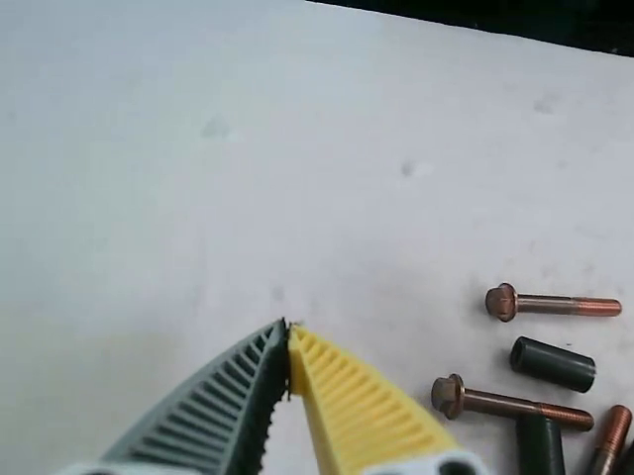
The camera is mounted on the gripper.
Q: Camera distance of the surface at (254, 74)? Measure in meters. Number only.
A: 0.380
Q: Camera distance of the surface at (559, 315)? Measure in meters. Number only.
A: 0.250
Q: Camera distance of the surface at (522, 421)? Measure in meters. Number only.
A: 0.210
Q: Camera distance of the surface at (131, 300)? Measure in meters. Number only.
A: 0.253
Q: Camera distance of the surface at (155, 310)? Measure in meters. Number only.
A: 0.249
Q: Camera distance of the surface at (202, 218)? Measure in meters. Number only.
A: 0.289
